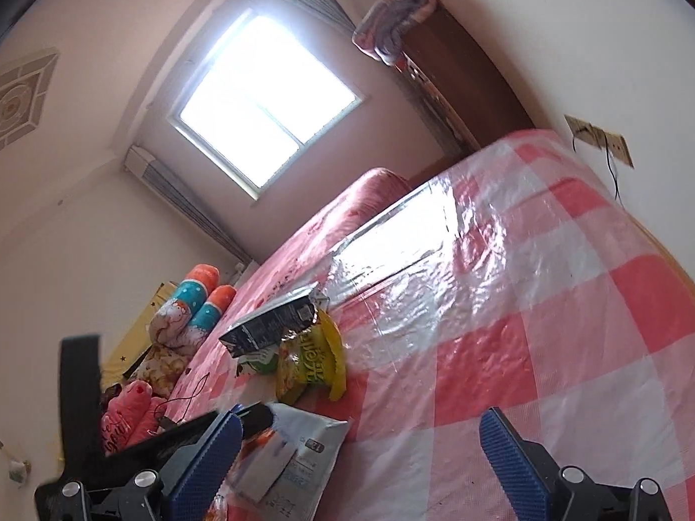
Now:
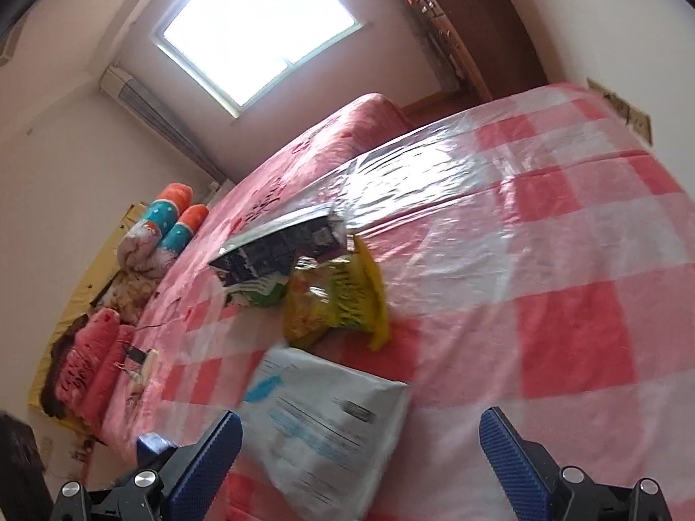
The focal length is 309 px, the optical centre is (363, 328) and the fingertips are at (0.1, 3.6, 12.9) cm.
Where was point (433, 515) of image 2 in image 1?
out of view
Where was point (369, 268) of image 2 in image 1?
[329, 335]
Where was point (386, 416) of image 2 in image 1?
[333, 448]
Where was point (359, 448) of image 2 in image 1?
[312, 473]
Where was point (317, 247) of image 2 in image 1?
[302, 322]
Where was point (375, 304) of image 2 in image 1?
[333, 363]
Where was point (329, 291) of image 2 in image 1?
[299, 355]
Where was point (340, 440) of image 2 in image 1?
[301, 468]
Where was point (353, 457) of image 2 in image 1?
[308, 480]
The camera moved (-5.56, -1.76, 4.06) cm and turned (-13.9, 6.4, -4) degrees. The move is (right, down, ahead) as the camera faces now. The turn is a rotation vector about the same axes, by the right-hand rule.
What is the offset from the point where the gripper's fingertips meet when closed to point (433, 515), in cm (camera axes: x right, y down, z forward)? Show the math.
Match in image 1: out of view, so can't triangulate
Depth by eye ≈ 12.0 cm
Right of the camera ≈ 3.2 cm
Down from the camera ≈ 8.6 cm
Offset = (right, down, depth) - fingertips = (3.2, 8.6, 12.0) - (0.1, 3.6, 12.9) = (3.1, 5.0, -0.9) cm
Would closing now pinch that exact spot? no
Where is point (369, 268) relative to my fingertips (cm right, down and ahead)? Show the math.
Match in image 1: (329, 335)
Lens distortion: small
Corrected for the turn = (329, 335) rotated by (13.9, -6.4, 4) degrees = (294, 255)
Parallax in x = 294 - 369 = -75 px
Pixels from centre = 294 - 363 = -69 px
Depth = (focal length · move right - pixels from centre · move ahead) / parallax = (309 · (-5.56) - (-69) · 4.06) / (-75) = (-1718.04 - (-280.14)) / (-75) = -1437.9 / (-75) = 19.2 cm
Right of the camera = (x - centre x) · depth / focal length = (369 - 363) · 19.2 / 309 = 0.4 cm
Down from the camera = (y - centre y) · depth / focal length = (268 - 328) · 19.2 / 309 = -3.7 cm
Offset = (right, down, depth) - fingertips = (0.4, -3.7, 19.2) - (0.1, 3.6, 12.9) = (0.3, -7.3, 6.3) cm
Would closing now pinch that exact spot? no
